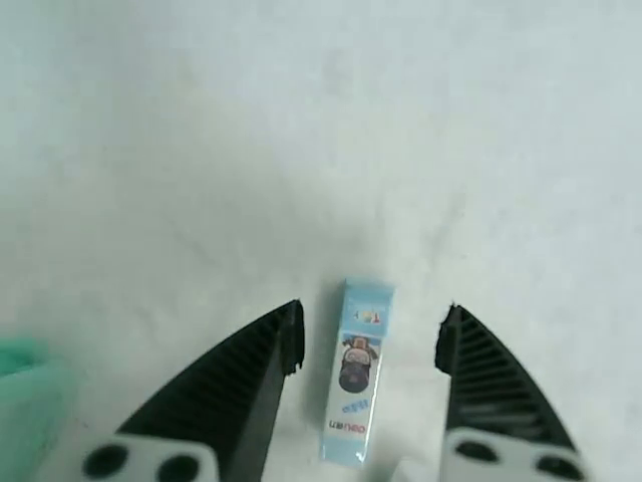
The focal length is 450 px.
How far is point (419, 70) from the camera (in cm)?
16.7
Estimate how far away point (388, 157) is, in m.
0.17
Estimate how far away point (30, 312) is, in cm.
17.4
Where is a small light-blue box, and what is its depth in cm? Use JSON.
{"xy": [366, 298], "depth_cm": 15.6}
